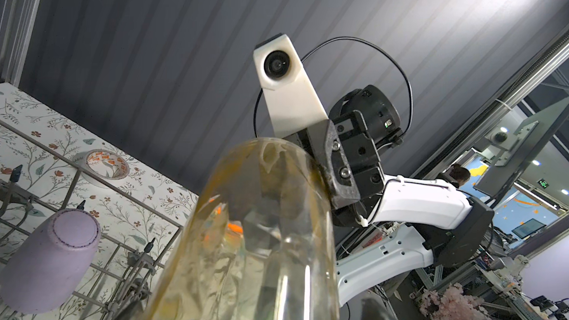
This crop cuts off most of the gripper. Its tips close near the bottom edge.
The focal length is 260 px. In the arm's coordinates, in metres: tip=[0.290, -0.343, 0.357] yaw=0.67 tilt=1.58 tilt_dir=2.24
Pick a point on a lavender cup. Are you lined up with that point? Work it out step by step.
Lavender cup: pixel (46, 267)
Where the gripper would land if it went straight down: below the image
Gap right in the image ≈ -0.114 m
Gap up in the image ≈ 0.139 m
Image right, in the arm's axes = (cos(yaw), sin(yaw)) = (cos(0.67), sin(0.67)) = (0.784, 0.621)
Image up, in the arm's axes = (-sin(yaw), cos(yaw)) = (-0.621, 0.784)
Move = gap right × image right + gap up × image up = -0.114 × (0.784, 0.621) + 0.139 × (-0.621, 0.784) = (-0.176, 0.038) m
Target = tip + move = (0.290, -0.343) + (-0.176, 0.038) = (0.114, -0.305) m
Distance to move = √((-0.176)² + 0.038²) = 0.180 m
Lined up (within 0.02 m)? 0.180 ≥ 0.02, so no
